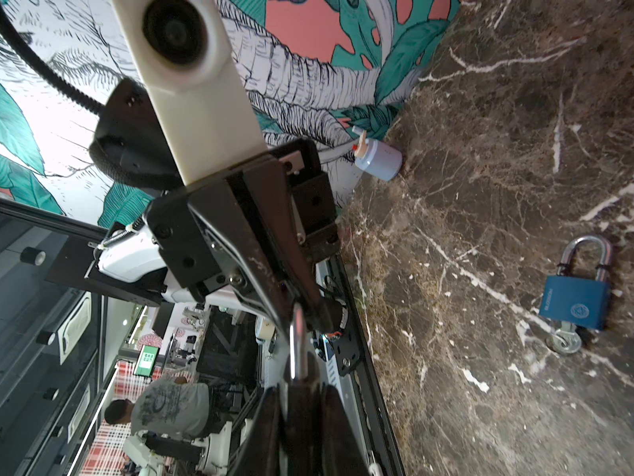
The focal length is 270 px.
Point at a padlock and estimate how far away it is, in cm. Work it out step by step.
Position in the image: (575, 298)
Edge pixels: (570, 322), (589, 234)
Size in pixels = √((589 - 570)² + (322 - 234)²) = 90 px
True size ≈ 7.1 cm
Depth = focal length × true size / size in pixels = 270 × 7.1 / 90 = 21.3 cm
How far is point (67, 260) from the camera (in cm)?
79.5
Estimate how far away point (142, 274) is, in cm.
38.6
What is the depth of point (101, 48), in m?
0.516
